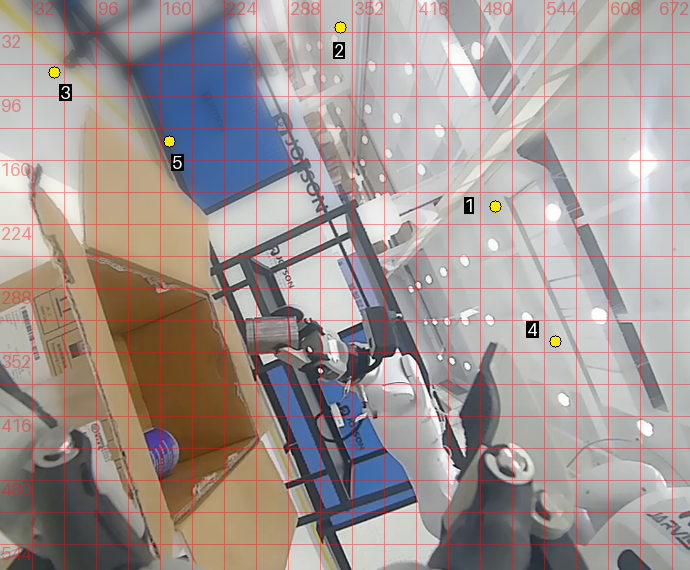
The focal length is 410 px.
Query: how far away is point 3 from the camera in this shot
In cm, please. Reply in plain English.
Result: Estimated at 216 cm.
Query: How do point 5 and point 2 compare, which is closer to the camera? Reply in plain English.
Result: The nearer one is point 5.
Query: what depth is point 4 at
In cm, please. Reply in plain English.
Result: About 567 cm from the camera.
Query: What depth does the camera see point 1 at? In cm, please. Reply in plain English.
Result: 591 cm or so.
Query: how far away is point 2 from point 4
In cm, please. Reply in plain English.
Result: 498 cm or so.
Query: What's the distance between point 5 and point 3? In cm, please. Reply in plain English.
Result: My estimate is 128 cm.
